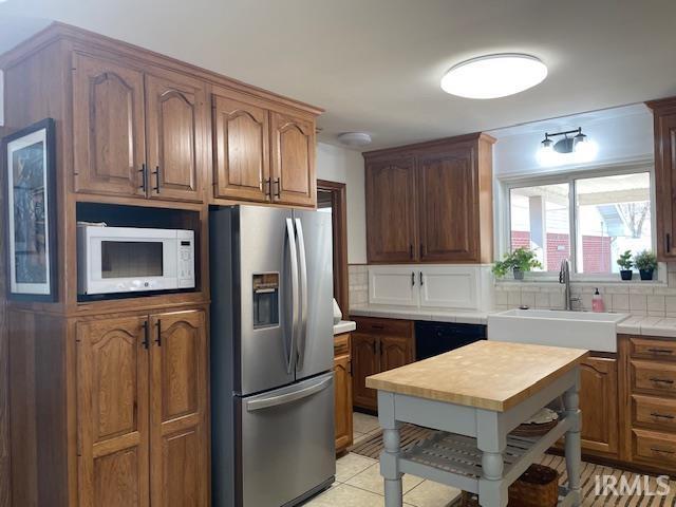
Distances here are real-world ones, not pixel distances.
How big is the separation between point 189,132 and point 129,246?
0.64 meters

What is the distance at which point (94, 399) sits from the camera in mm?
2039

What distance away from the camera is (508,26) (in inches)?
83.6

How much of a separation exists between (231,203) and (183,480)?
4.56ft

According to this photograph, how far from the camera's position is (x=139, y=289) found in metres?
2.21

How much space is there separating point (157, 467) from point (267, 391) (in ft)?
1.97

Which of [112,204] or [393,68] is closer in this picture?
[112,204]

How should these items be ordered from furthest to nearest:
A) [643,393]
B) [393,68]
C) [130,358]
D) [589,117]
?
[589,117] → [643,393] → [393,68] → [130,358]

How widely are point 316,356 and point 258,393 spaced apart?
46 cm

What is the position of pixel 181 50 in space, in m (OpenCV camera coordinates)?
(-0.71, -0.93, 2.26)

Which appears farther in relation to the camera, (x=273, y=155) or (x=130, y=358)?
(x=273, y=155)

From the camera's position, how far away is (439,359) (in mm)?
2350

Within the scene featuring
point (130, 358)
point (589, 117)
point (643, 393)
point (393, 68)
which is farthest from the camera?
point (589, 117)

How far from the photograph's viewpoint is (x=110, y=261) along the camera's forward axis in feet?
7.06

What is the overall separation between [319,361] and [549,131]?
265 cm

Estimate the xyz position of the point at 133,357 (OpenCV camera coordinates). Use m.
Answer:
(-0.90, 0.46, 2.17)

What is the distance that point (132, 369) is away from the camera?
2164mm

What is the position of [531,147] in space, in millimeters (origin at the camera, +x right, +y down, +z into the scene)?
(1597, -875, 4082)

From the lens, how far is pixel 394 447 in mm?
2037

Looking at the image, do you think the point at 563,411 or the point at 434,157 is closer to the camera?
the point at 563,411

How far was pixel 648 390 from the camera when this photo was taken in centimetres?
303

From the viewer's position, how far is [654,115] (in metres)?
3.25

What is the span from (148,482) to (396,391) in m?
1.21
